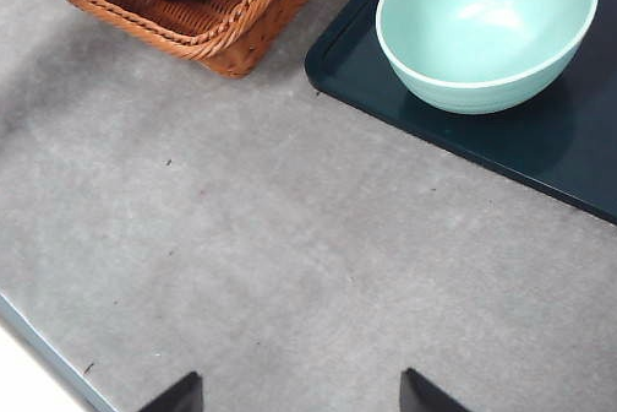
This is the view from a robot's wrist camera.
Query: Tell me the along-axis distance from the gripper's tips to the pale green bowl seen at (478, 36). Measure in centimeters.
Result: Approx. 29.5 cm
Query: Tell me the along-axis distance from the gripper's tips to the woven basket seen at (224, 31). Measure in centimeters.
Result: Approx. 29.0 cm
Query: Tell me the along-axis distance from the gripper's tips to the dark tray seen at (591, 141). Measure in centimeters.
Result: Approx. 21.9 cm
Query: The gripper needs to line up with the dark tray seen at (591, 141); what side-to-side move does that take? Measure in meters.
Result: Right 0.169 m
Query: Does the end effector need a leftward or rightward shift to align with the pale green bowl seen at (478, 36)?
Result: Right
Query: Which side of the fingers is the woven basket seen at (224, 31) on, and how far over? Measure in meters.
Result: Left 0.049 m
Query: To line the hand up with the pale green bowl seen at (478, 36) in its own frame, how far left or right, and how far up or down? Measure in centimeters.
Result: Right 12.0 cm / up 7.5 cm
